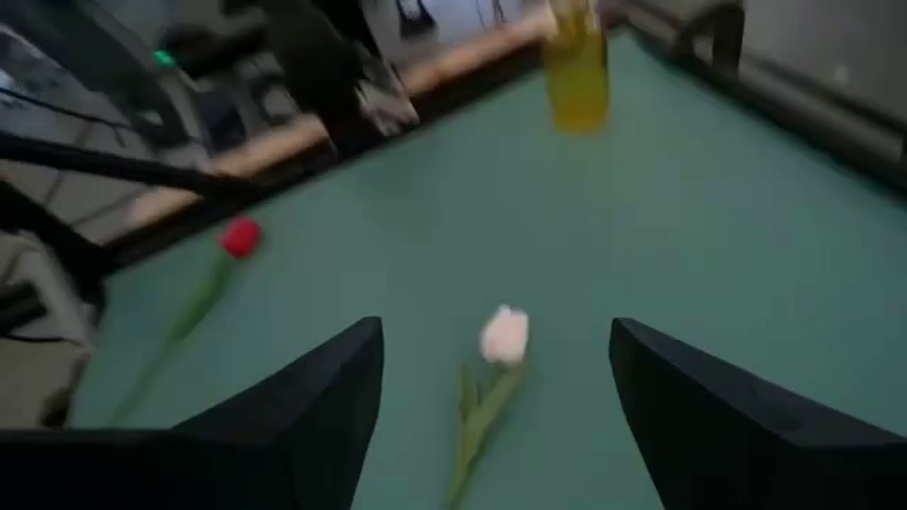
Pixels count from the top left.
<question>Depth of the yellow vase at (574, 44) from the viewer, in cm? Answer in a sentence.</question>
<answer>The distance from the camera to the yellow vase at (574, 44) comes out to 42.7 centimetres.</answer>
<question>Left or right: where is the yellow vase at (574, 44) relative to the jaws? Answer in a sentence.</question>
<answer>In the photo, the yellow vase at (574, 44) is found to the right of the gripper.</answer>
